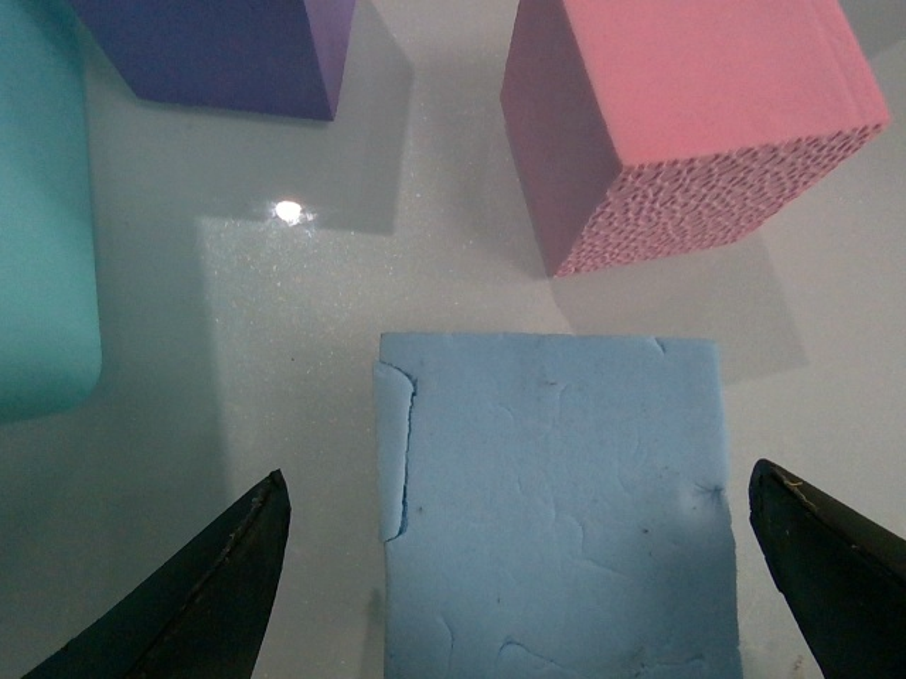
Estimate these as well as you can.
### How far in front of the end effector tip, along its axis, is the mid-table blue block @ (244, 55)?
Estimated 89mm.

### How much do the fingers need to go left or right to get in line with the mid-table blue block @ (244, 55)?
64mm left, approximately.

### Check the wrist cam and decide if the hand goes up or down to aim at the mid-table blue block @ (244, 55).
Up, toward the mid-table blue block @ (244, 55).

